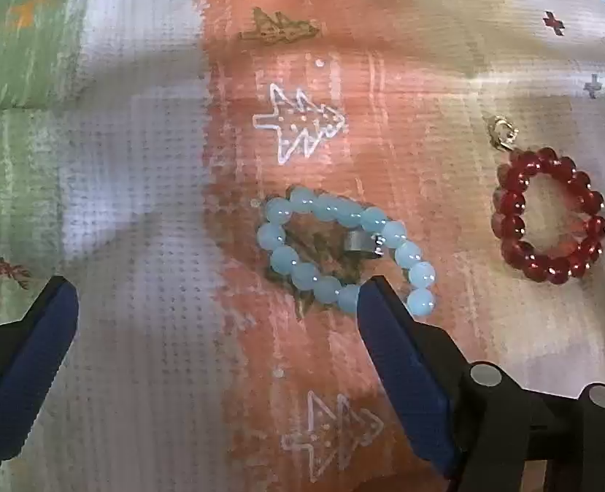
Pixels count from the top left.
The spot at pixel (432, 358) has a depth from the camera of 89 mm.
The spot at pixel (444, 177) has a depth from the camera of 207 mm.
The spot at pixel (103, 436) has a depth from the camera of 150 mm.
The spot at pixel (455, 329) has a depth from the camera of 190 mm.
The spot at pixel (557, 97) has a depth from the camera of 224 mm.
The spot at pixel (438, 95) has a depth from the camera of 213 mm.
